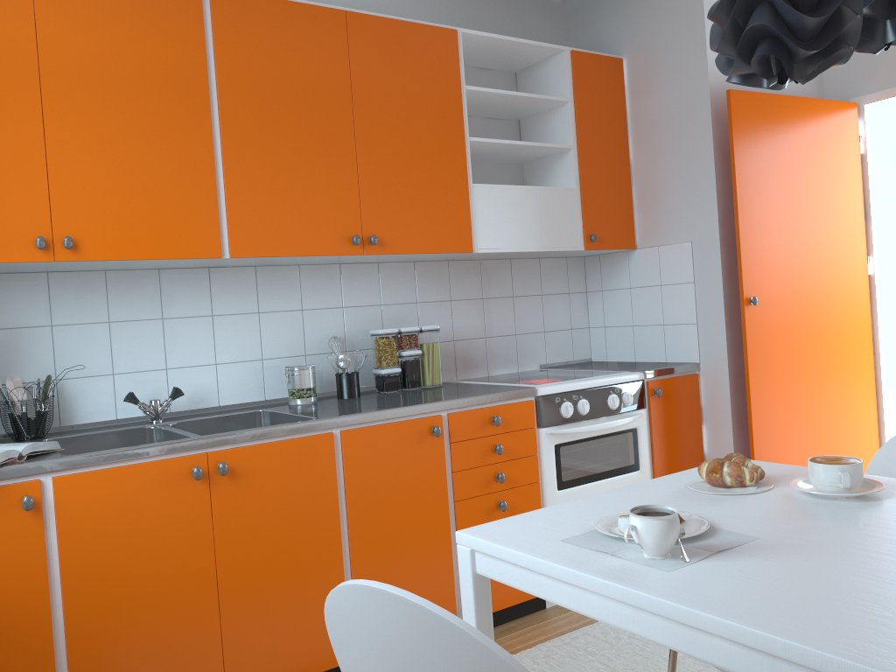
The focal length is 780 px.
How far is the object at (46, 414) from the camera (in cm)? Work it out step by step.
Edges: (54, 389), (36, 438)
Physical size ~ 16.9 cm
Size in pixels = sqrt((54 - 36)**2 + (438 - 389)**2) = 52 px
Depth = focal length * physical size / size in pixels = 780 * 16.9 / 52 = 253.5 cm
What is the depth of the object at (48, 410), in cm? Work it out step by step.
Edges: (53, 388), (45, 437)
Physical size ~ 16.2 cm
Size in pixels = sqrt((53 - 45)**2 + (437 - 388)**2) = 50 px
Depth = focal length * physical size / size in pixels = 780 * 16.2 / 50 = 252.7 cm
